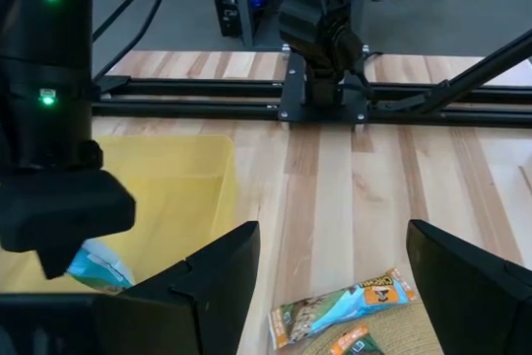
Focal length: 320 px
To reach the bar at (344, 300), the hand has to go right.
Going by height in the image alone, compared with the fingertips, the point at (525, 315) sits lower.
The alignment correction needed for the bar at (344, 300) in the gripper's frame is 2.3 cm right and 14.3 cm down.
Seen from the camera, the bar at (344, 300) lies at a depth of 28.7 cm.
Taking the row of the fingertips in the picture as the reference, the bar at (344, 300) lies below it.
